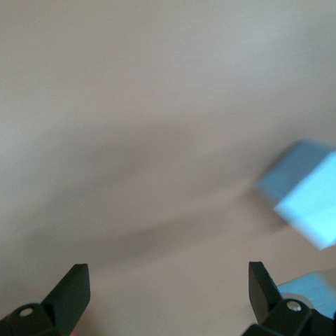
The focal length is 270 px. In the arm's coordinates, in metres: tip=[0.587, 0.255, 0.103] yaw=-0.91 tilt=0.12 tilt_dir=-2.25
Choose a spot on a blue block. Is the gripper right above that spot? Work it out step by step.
Blue block: pixel (321, 192)
Spot straight below the gripper: (172, 206)
Error right in the image ≈ 0.117 m
Error up in the image ≈ 0.028 m
Image right, in the arm's axes = (cos(yaw), sin(yaw)) = (cos(-0.91), sin(-0.91)) = (0.614, -0.790)
Image up, in the arm's axes = (-sin(yaw), cos(yaw)) = (0.790, 0.614)
Move = error right * image right + error up * image up = 0.117 * (0.614, -0.790) + 0.028 * (0.790, 0.614) = (0.094, -0.075) m
Target = tip + move = (0.587, 0.255) + (0.094, -0.075) = (0.681, 0.180) m
Length of the move = sqrt(0.094^2 + (-0.075)^2) = 0.120 m
Lined up (within 0.02 m)? 0.120 >= 0.02, so no
